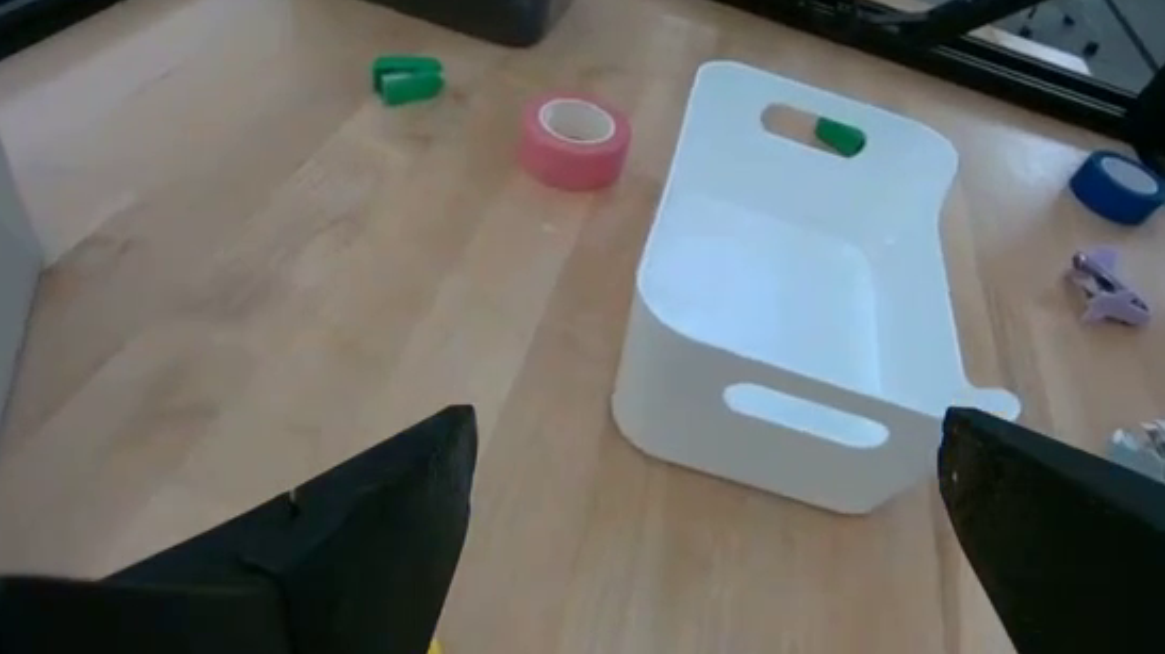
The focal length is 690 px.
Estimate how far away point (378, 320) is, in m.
0.292
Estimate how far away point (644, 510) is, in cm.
26.2
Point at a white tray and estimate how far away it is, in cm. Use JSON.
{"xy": [818, 280], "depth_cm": 37.7}
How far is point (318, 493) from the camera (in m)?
0.076
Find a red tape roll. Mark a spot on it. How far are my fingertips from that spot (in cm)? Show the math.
Where the fingertips would meet: pixel (702, 428), depth ≈ 11.0 cm
Red tape roll: pixel (578, 133), depth ≈ 39.5 cm
Ahead = object depth - fingertip depth = 39.5 - 11.0 = 28.5 cm
Right of the fingertips ≈ -4.4 cm
Down from the fingertips ≈ -11.9 cm
Straight-line distance = √(ahead² + right² + down²) = √(28.5² + (-4.4)² + (-11.9)²) = 31.2 cm
